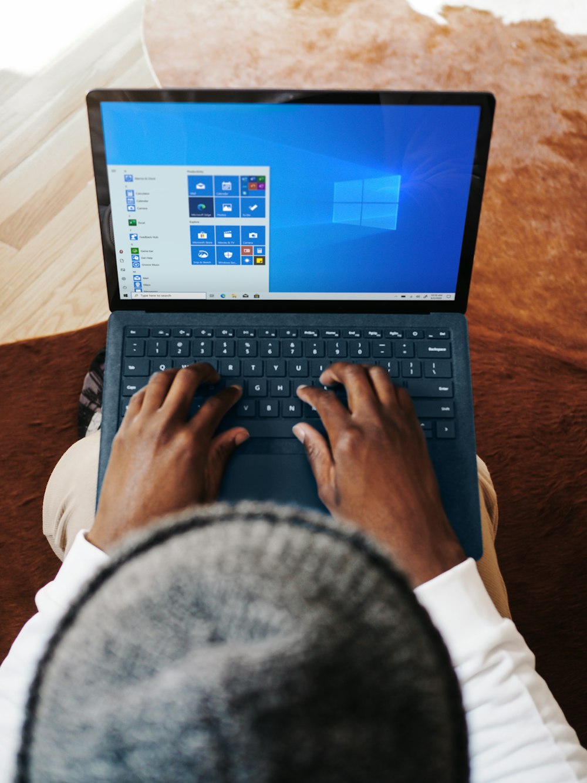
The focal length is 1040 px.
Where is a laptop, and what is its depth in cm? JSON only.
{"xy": [294, 262], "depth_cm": 86.3}
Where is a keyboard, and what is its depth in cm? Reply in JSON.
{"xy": [295, 368], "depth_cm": 87.3}
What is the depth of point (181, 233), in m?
0.842
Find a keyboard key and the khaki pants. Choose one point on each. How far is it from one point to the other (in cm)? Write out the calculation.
Keyboard key: at (265, 427), depth ≈ 85.0 cm
Khaki pants: at (81, 509), depth ≈ 90.0 cm
Gap in the image plane ≈ 17.6 cm
Depth gap = 90.0 − 85.0 = 5.0 cm
Total distance = √(gap in the image plane² + depth gap²) = √(17.6² + 5.0²) = 18.3 cm
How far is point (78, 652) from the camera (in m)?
0.478
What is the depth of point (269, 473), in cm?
83.6
